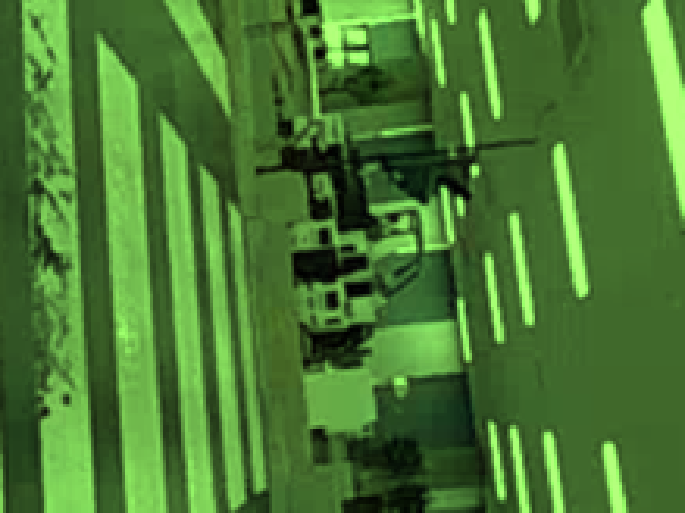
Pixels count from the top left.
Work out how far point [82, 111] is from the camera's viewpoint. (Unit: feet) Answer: 10.1
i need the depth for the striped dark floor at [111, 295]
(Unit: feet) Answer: 10.3
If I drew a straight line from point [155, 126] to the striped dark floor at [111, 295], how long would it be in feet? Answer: 4.3
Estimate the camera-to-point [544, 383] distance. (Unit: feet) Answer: 27.7
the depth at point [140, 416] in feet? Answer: 10.8
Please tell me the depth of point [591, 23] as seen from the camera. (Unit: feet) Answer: 18.2
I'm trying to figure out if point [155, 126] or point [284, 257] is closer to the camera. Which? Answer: point [155, 126]
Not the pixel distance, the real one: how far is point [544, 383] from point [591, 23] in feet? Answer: 13.4
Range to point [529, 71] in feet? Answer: 24.2
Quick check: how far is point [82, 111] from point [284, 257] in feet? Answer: 16.4
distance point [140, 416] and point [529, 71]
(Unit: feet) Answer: 17.5
